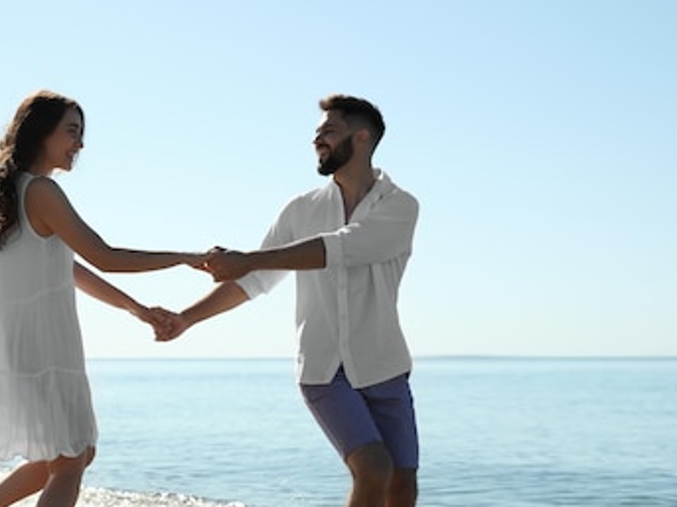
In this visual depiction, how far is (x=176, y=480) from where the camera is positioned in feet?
44.5

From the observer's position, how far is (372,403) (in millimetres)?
5203

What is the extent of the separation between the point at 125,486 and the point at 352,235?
27.0 ft

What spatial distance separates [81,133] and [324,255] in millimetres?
1104

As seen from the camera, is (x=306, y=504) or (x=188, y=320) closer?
(x=188, y=320)

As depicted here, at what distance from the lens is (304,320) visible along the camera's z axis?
528 centimetres

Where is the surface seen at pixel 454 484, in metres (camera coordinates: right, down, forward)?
(1.34, 2.66, 14.30)

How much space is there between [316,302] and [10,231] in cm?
129

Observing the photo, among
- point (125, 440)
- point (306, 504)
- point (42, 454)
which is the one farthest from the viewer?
point (125, 440)

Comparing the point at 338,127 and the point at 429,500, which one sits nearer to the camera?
the point at 338,127

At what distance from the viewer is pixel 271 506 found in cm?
1094

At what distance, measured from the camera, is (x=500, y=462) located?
17.3 metres

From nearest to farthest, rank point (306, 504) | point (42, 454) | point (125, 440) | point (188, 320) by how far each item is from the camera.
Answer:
point (42, 454)
point (188, 320)
point (306, 504)
point (125, 440)

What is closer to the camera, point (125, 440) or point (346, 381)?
point (346, 381)

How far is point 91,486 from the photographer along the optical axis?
38.7 ft

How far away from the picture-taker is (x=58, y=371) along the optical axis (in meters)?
4.84

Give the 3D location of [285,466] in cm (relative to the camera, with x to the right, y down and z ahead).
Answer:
(-67, 268, 1556)

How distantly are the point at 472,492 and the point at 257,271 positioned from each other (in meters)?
8.37

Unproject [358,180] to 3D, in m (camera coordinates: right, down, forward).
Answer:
(0.08, -0.31, 5.42)

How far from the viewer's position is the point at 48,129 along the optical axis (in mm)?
4983

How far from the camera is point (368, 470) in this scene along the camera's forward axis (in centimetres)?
493

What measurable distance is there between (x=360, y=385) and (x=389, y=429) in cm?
24

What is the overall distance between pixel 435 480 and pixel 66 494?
10.5m
